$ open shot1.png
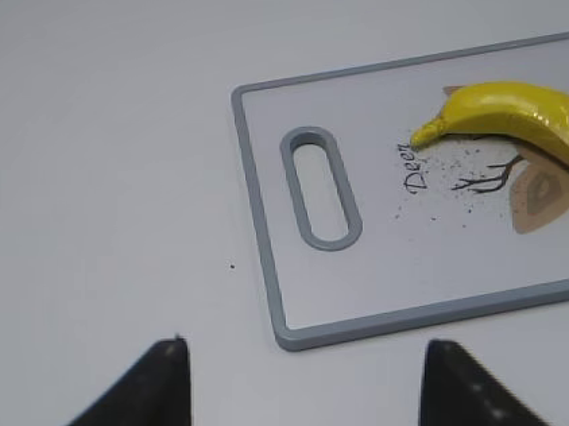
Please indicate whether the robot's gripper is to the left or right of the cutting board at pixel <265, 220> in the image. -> right
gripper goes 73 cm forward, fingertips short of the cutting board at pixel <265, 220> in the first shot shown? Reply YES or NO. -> NO
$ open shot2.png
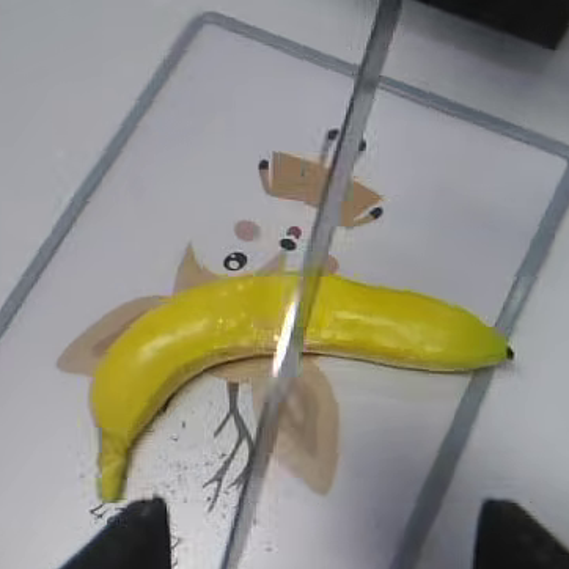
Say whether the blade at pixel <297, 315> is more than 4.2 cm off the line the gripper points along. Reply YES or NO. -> NO
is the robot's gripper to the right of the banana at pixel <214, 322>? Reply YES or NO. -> YES
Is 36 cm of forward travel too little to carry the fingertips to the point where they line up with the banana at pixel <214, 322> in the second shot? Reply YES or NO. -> NO
